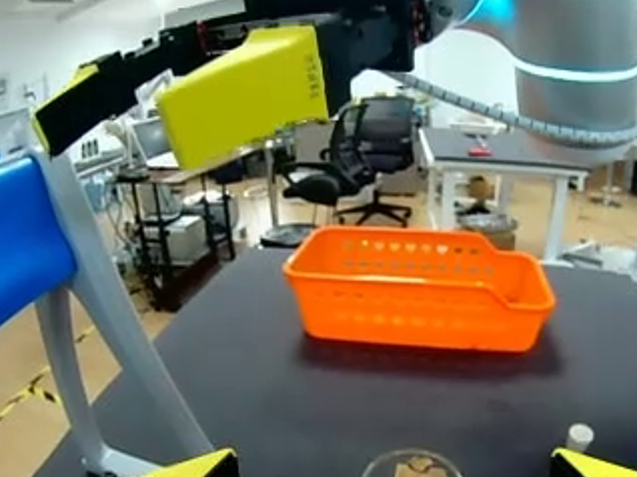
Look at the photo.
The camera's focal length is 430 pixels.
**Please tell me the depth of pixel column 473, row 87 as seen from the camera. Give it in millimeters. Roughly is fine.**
Approximately 4654 millimetres.

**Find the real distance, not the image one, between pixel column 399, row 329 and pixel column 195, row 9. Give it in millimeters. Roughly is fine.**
Around 6310 millimetres.

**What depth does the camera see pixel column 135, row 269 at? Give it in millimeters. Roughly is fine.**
Pixel column 135, row 269 sits about 2748 millimetres away.

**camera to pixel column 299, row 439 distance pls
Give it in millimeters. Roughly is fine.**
Approximately 337 millimetres.

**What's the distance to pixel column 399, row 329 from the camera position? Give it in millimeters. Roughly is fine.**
Roughly 448 millimetres.

